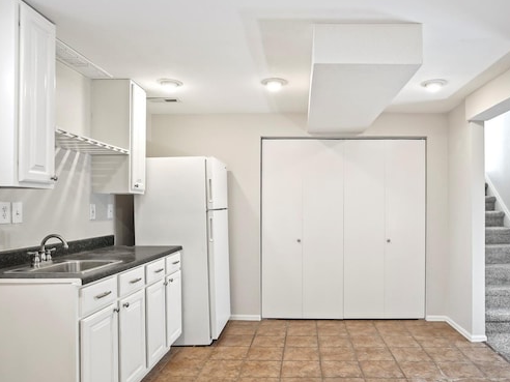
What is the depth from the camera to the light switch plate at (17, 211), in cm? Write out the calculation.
Opposite edges: (17, 201), (17, 223)
Real span parallel to the image plane ≈ 13.5 cm
Span in the image = 223 − 201 = 22 px
Focal length ≈ 380 px
Distance from the camera = focal length × real span / span in the image = 380 × 13.5 / 22 = 233.2 cm
